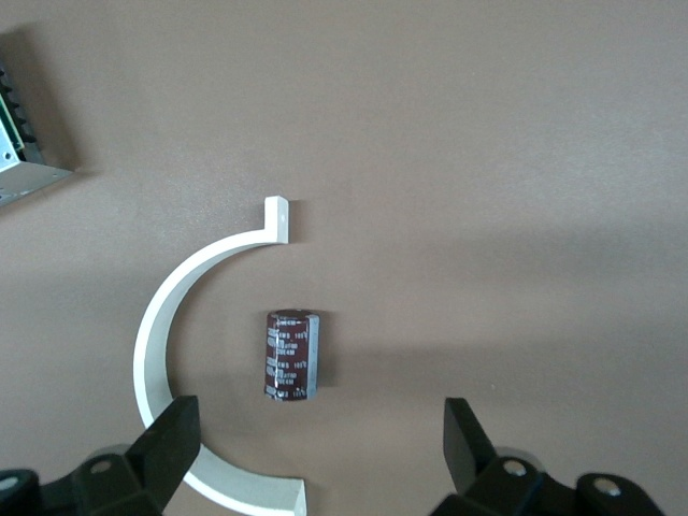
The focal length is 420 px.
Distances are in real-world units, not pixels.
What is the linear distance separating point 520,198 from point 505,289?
0.175 feet

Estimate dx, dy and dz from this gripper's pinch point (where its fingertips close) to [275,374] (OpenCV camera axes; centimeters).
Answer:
(-2.9, -0.1, 6.2)

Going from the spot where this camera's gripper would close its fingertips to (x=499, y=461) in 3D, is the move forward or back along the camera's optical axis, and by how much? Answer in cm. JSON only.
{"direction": "back", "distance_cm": 5.6}

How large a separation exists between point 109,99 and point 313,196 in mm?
138

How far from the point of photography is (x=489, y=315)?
24.4cm

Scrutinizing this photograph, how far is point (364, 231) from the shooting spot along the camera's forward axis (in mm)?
246

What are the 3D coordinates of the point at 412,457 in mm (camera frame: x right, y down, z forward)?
(40, 119, 254)

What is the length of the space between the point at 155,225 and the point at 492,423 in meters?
0.237

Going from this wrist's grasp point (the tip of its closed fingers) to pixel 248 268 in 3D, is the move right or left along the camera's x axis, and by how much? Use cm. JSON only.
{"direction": "left", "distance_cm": 4.9}

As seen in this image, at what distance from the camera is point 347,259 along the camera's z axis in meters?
0.247

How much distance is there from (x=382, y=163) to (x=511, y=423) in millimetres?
172

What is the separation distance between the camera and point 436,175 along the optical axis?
0.240 m

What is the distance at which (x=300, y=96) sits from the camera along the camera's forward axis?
0.242 m

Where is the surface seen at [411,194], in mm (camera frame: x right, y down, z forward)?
(37, -40, 242)

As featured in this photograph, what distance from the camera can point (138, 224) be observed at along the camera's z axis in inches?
10.04

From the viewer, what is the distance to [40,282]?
0.263 meters

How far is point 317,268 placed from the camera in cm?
24.9

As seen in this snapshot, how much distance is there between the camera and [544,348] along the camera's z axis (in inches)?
9.58

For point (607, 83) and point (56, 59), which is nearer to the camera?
point (607, 83)

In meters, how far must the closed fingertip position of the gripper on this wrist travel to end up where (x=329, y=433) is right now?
0.102

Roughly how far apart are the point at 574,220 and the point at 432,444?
15.6cm

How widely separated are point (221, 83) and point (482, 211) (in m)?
0.170

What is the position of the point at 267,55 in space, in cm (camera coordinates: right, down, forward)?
(-4.7, -12.1, 24.2)

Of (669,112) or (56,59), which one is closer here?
(669,112)
